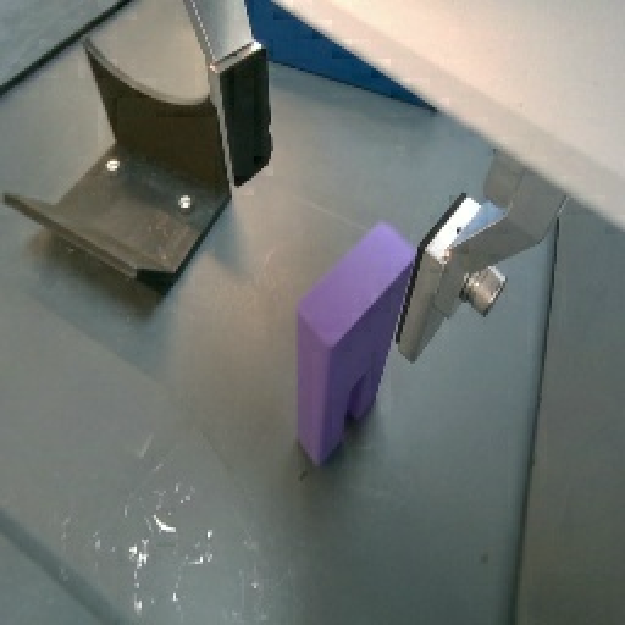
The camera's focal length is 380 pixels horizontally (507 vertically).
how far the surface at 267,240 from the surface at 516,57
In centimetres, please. Just about 24.5 cm.
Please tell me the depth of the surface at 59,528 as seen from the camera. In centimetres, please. I'd say 20.4 cm.
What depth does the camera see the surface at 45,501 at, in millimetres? The surface at 45,501 sits about 210 mm away.
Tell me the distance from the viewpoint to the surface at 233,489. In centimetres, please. The surface at 233,489 sits about 21.5 cm away.
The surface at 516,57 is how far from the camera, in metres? The camera is 0.064 m from the surface at 516,57.
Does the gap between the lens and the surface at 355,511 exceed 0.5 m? No
